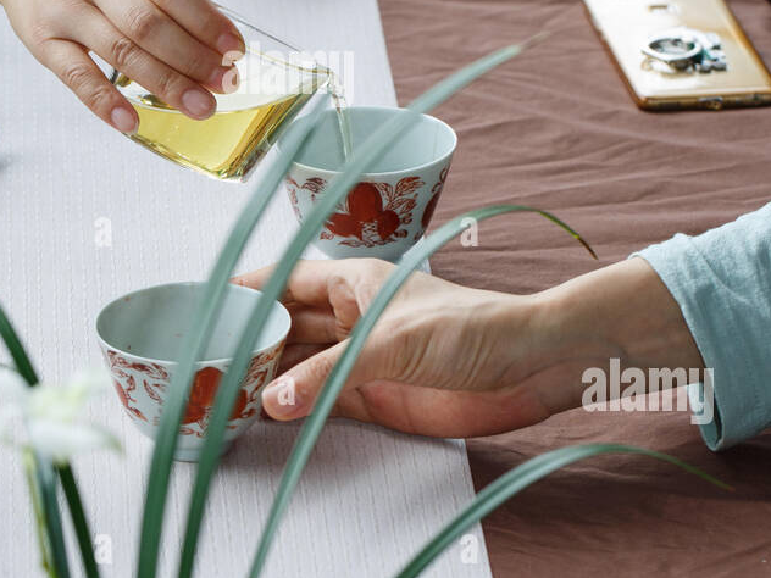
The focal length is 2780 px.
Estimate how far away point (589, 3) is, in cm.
129.6
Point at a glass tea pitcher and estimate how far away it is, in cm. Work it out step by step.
Position in the image: (234, 109)
Edge pixels: (134, 143), (329, 67)
Span in the image = sqrt((329 - 134)^2 + (143 - 67)^2) = 209 px
Physical span ≈ 8.4 cm
Distance from the camera = focal length * physical span / span in the image = 2780 * 8.4 / 209 = 111.7 cm
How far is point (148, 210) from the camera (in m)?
1.154
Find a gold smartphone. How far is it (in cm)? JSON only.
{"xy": [681, 49], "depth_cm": 125.3}
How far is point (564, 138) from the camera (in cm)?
120.3
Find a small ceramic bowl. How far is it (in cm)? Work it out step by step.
Position in the image: (156, 353)
Edge pixels: (101, 344), (276, 371)
Span in the image = sqrt((276 - 101)^2 + (371 - 344)^2) = 177 px
Physical span ≈ 6.5 cm
Distance from the camera = focal length * physical span / span in the image = 2780 * 6.5 / 177 = 102.1 cm
